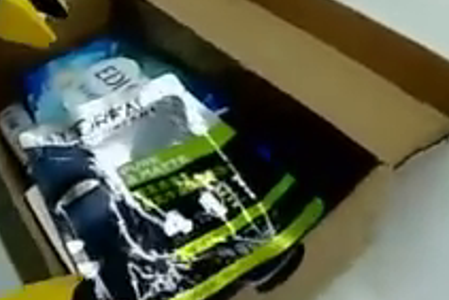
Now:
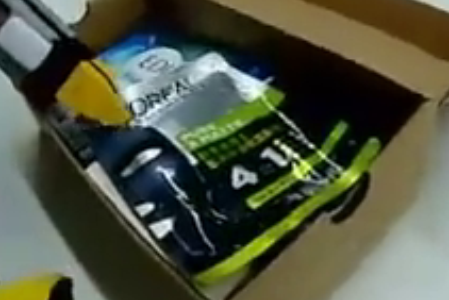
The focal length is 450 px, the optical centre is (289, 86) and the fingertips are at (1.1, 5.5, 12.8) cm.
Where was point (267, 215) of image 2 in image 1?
[196, 270]
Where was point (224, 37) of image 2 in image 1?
[184, 57]
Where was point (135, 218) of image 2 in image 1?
[65, 254]
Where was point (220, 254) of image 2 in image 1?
out of view
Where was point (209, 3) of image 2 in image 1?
[171, 20]
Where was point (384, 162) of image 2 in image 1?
[323, 232]
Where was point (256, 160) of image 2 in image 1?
[194, 206]
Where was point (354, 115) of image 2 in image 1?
[302, 169]
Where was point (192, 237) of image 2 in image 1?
[118, 285]
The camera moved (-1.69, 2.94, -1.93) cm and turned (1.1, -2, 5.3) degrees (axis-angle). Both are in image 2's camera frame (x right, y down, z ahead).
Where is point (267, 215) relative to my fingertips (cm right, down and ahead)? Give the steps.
Same point in image 1: (196, 270)
Lens distortion: too large to triangulate
Estimated depth ≈ 20.8 cm
Right of the camera ≈ -1.1 cm
Down from the camera ≈ 6.2 cm
From the fingertips = (right, down, depth) - fingertips = (-1.1, 6.2, 20.8) - (1.1, 5.5, 12.8) = (-2.2, 0.7, 8.0) cm
Would closing now pinch that exact spot? no
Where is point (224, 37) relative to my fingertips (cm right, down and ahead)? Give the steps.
Same point in image 1: (184, 57)
Lens distortion: small
With the camera's turn undone = (184, 57) rotated by (-1.1, 2, -5.3) degrees = (199, 75)
Parallax in y = 75 - 37 = 38 px
Pixels from centre = 75 - 86 = -11 px
Depth = (focal length × move down - pixels from centre × move ahead) / parallax = (450 × 2.94 - (-11) × (-1.93)) / 38 = (1323 - 21.23) / 38 = 1301.77 / 38 = 34.3 cm
Right of the camera = (x - centre x) × depth / focal length = (224 - 289) × 34.3 / 450 = -5.0 cm
Down from the camera = (y - centre y) × depth / focal length = (37 - 86) × 34.3 / 450 = -3.7 cm
From the fingertips = (right, down, depth) - fingertips = (-5.0, -3.7, 34.3) - (1.1, 5.5, 12.8) = (-6.1, -9.2, 21.5) cm
Would closing now pinch that exact spot? no
